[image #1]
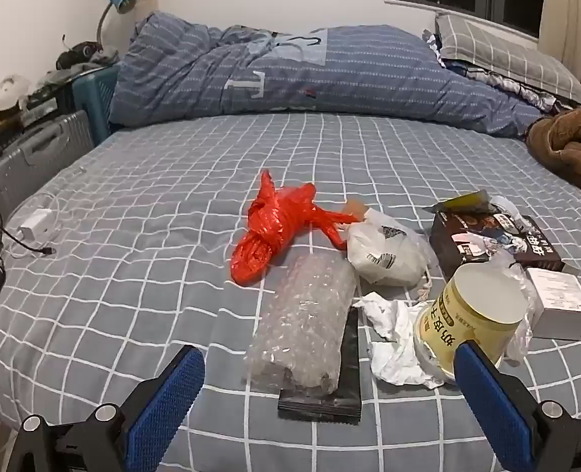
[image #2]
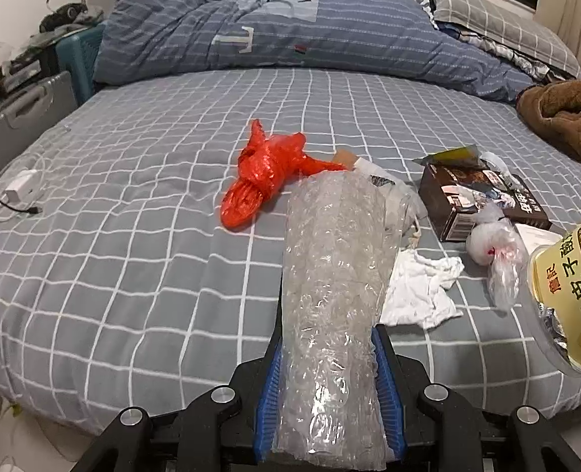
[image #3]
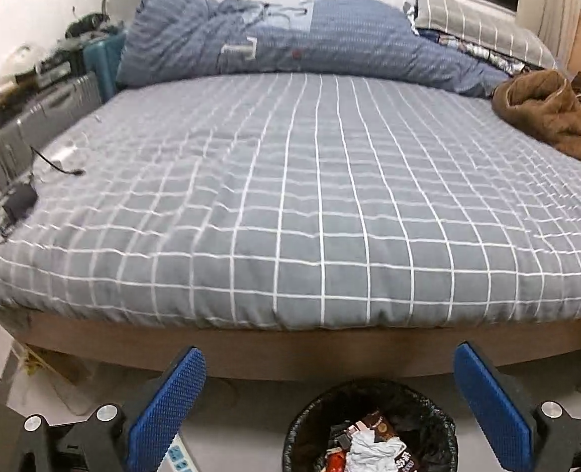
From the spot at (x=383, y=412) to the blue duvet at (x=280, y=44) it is 109.6 cm.
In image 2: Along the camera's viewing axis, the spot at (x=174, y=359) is 21.2 cm out.
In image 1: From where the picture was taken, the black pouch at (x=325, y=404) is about 19.7 cm away.
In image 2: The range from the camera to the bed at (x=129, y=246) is 29.4 cm.
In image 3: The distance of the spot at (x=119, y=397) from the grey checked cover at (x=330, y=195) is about 77.3 cm.
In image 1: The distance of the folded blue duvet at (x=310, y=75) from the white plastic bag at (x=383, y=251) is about 73.9 cm.
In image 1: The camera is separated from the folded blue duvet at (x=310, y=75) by 83.0 cm.
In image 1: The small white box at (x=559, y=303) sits 20.3 cm from the camera.
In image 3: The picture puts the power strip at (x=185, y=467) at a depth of 52.7 cm.
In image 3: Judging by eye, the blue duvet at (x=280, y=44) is 91.9 cm from the camera.
